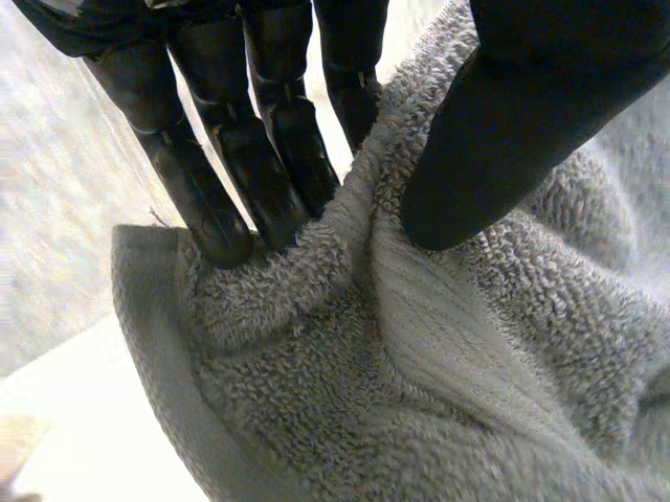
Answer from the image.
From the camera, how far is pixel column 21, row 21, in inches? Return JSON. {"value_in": 18.9}
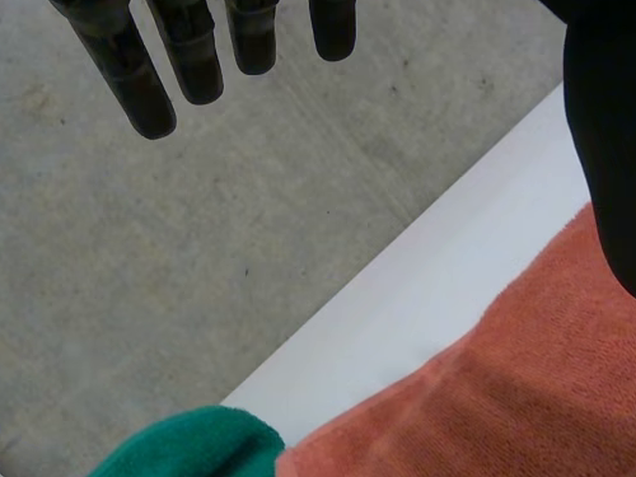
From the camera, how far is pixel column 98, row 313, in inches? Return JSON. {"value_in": 24.1}
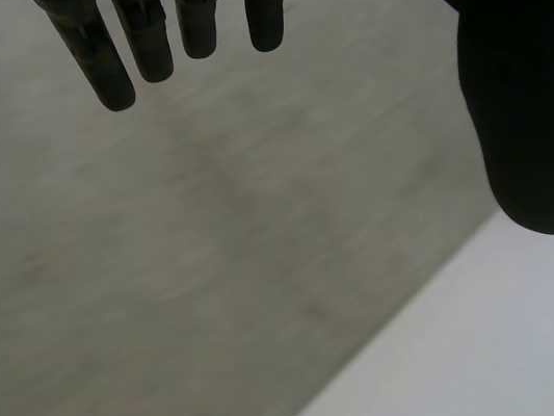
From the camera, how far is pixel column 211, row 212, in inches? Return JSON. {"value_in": 25.1}
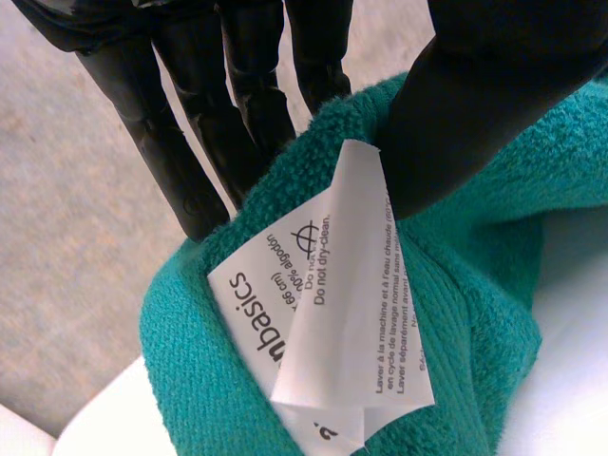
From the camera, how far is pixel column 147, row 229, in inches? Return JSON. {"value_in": 25.5}
